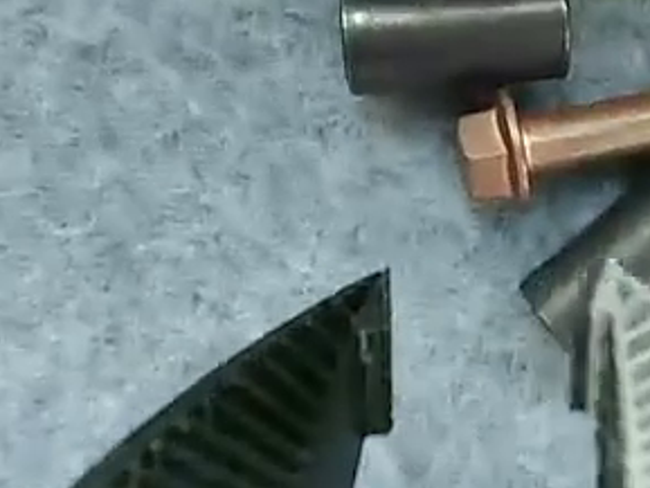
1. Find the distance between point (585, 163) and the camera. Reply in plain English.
The depth is 15.0cm.
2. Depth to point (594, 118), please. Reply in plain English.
Around 14.8cm.
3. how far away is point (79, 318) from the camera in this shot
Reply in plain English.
Estimated at 17.2cm.
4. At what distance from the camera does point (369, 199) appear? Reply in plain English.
It's 16.4cm away.
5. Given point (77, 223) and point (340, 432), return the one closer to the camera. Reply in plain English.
Point (340, 432) is nearer the lens.
